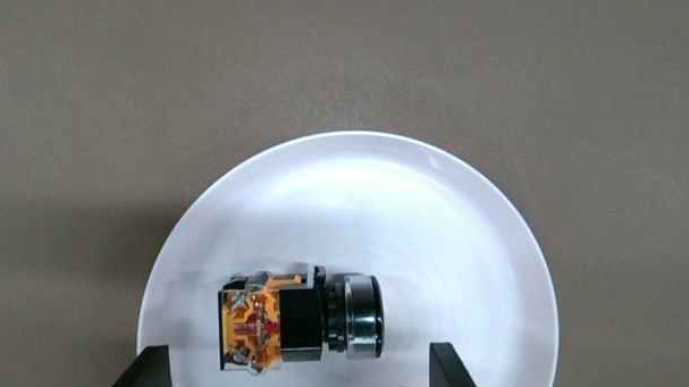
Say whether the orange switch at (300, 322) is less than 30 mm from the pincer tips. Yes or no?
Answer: Yes
